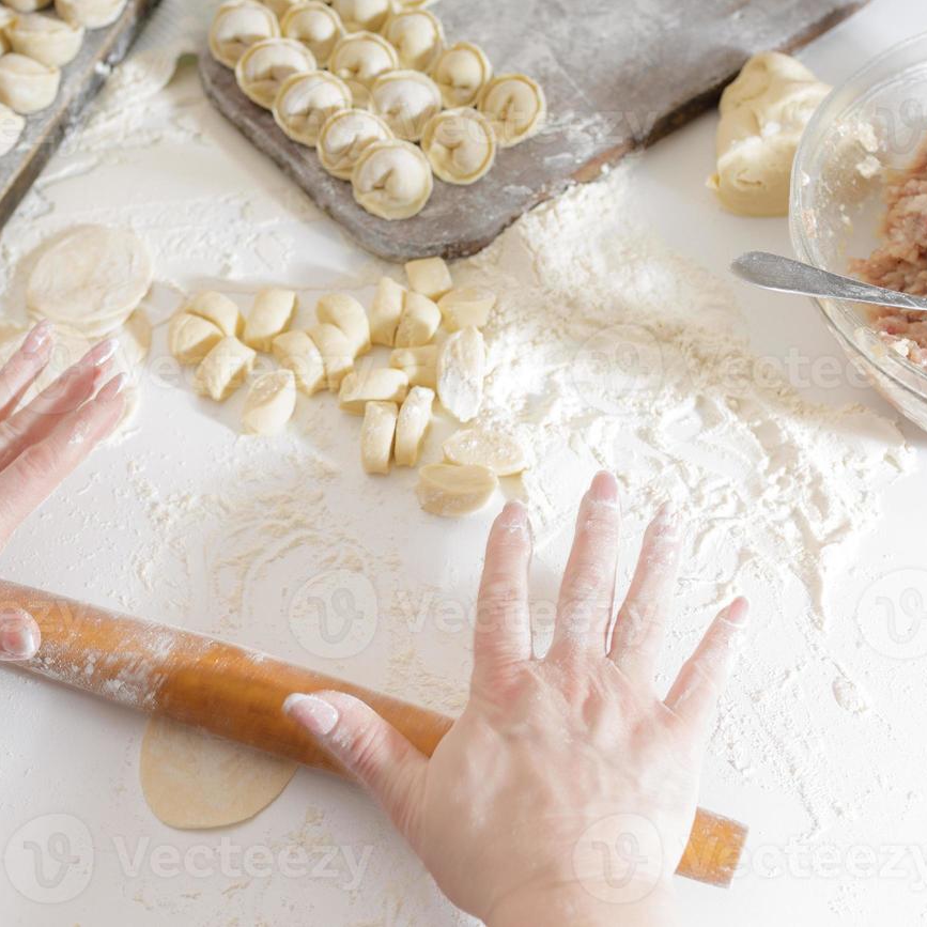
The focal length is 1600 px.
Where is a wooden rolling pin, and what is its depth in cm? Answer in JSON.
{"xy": [247, 692], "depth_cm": 73.4}
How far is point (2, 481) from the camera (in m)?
0.77
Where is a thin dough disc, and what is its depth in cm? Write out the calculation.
Pixel: (206, 776)
Opposite edges: (140, 763), (280, 792)
Size in the image = √((280 - 140)² + (792 - 763)²) = 143 px
Actual size ≈ 6.7 cm
Distance = focal length × actual size / size in the image = 1600 × 6.7 / 143 = 75.0 cm
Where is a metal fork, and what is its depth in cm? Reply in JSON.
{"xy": [868, 294], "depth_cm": 78.6}
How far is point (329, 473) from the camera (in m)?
0.84
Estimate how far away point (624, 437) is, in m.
0.84
